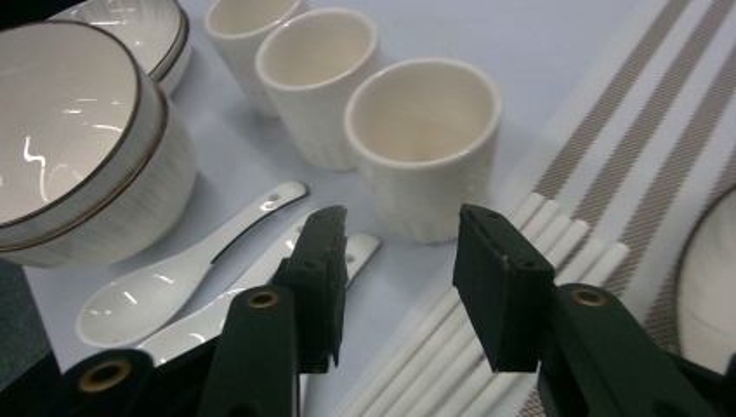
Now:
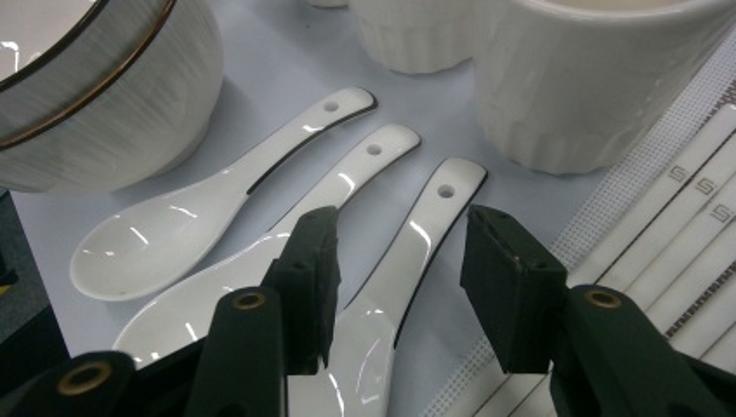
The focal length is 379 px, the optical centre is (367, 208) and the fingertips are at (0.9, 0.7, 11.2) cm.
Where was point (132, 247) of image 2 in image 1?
[124, 307]
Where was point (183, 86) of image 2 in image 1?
[164, 191]
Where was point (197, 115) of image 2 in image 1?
[174, 207]
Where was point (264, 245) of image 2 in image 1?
[224, 299]
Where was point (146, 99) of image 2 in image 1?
[137, 202]
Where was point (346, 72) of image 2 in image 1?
[287, 167]
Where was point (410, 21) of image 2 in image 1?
[324, 139]
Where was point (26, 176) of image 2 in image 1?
[48, 257]
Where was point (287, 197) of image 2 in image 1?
[242, 264]
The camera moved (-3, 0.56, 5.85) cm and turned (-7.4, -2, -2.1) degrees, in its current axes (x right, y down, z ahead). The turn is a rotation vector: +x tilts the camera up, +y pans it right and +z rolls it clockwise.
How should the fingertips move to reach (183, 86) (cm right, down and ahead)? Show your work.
In image 1: (164, 191)
Lens distortion: small
With the camera's turn undone = (164, 191) rotated by (7.4, 2, 2.1) degrees = (179, 135)
Disparity in y = 135 - 86 = 49 px
Pixels from centre = 135 - 208 = -73 px
Depth = (focal length × move down - pixels from centre × move ahead) / disparity = (379 × 0.56 - (-73) × 5.85) / 49 = (212.24 - (-427.05)) / 49 = 639.29 / 49 = 13.0 cm
Right of the camera = (x - centre x) × depth / focal length = (183 - 367) × 13.0 / 379 = -6.3 cm
Down from the camera = (y - centre y) × depth / focal length = (86 - 208) × 13.0 / 379 = -4.2 cm
From the fingertips = (right, down, depth) - fingertips = (-6.3, -4.2, 13.0) - (0.9, 0.7, 11.2) = (-7.2, -4.9, 1.8) cm
Between the fingers? no
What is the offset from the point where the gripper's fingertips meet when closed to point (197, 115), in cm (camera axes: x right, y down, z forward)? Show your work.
In image 1: (174, 207)
Lens distortion: small
With the camera's turn undone = (174, 207) rotated by (7.4, 2, 2.1) degrees = (190, 151)
Disparity in y = 151 - 115 = 36 px
Pixels from centre = 151 - 208 = -57 px
Depth = (focal length × move down - pixels from centre × move ahead) / disparity = (379 × 0.56 - (-57) × 5.85) / 36 = (212.24 - (-333.45)) / 36 = 545.69 / 36 = 15.2 cm
Right of the camera = (x - centre x) × depth / focal length = (197 - 367) × 15.2 / 379 = -6.8 cm
Down from the camera = (y - centre y) × depth / focal length = (115 - 208) × 15.2 / 379 = -3.7 cm
From the fingertips = (right, down, depth) - fingertips = (-6.8, -3.7, 15.2) - (0.9, 0.7, 11.2) = (-7.7, -4.4, 4.0) cm
Between the fingers? no
